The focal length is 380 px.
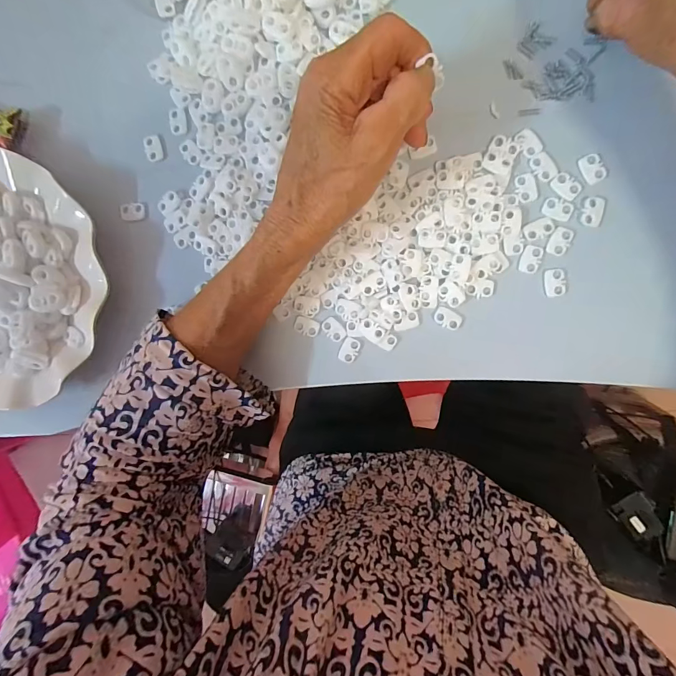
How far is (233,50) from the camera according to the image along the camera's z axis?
0.262m

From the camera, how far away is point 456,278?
0.252m

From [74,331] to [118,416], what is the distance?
90 mm

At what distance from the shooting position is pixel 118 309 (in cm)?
29.5

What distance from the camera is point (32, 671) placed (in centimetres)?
16.0

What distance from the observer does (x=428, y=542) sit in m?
0.302

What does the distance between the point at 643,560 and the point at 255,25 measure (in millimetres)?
834

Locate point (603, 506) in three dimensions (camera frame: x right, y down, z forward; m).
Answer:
(0.414, 0.263, 0.566)

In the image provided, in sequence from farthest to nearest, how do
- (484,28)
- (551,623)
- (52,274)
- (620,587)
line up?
(620,587), (52,274), (484,28), (551,623)

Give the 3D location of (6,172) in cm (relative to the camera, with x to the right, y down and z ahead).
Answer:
(-24.0, -12.0, 28.6)

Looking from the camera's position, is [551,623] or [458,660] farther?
[551,623]

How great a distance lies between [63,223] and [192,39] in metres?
0.159

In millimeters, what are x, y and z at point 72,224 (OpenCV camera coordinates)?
(-192, -82, 283)

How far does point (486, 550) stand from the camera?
0.286 m

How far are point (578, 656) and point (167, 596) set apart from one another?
23.6cm

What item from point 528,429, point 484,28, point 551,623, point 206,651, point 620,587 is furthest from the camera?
point 620,587

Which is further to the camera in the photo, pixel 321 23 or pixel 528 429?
pixel 528 429

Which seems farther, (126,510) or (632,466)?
(632,466)

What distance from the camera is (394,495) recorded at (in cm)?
35.9

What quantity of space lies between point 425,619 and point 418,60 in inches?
12.70

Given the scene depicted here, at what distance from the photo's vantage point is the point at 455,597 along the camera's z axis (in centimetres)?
24.4

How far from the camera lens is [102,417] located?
24.1 centimetres

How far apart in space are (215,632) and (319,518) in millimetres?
132
